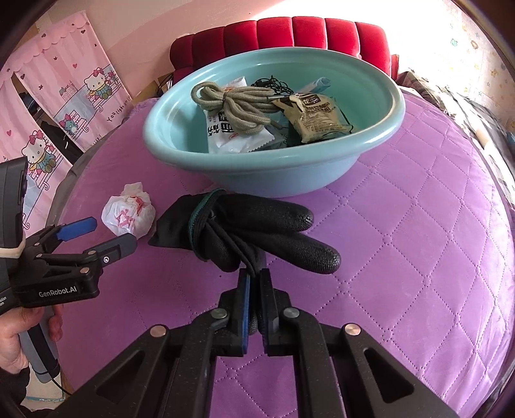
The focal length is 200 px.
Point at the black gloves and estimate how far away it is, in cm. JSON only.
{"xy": [244, 231], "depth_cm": 12.7}
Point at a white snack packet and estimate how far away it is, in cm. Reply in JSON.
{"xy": [231, 135], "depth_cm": 18.2}
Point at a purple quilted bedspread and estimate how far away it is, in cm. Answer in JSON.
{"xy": [418, 257], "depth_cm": 13.4}
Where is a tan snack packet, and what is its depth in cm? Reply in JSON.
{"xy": [314, 119], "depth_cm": 16.8}
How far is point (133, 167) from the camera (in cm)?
28.1
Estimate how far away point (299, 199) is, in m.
0.194
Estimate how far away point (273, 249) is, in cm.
11.7
